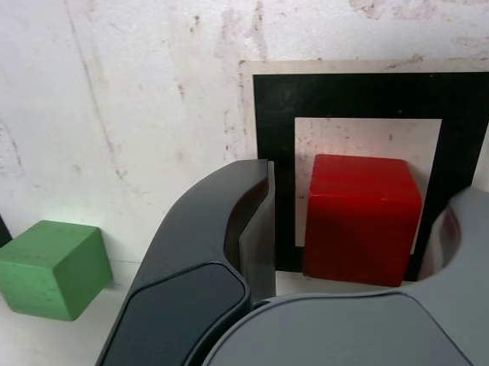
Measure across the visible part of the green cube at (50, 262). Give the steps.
Actual span ≈ 5.9 cm
Edges: (28, 229), (83, 311)
Apparent span = √((83 - 28)² + (311 - 229)²) = 99 px
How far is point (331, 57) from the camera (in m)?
0.131
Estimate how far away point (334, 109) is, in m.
0.141
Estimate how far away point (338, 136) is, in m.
0.146
